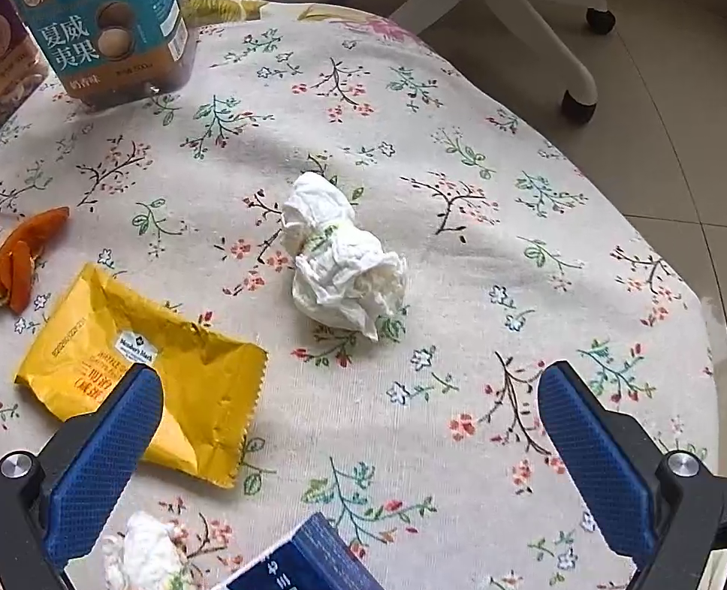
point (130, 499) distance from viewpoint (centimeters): 16.8
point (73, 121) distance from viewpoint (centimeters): 26.5
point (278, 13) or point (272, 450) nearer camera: point (272, 450)
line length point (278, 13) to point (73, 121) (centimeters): 17.3
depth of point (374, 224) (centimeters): 22.0
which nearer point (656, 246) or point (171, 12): point (171, 12)
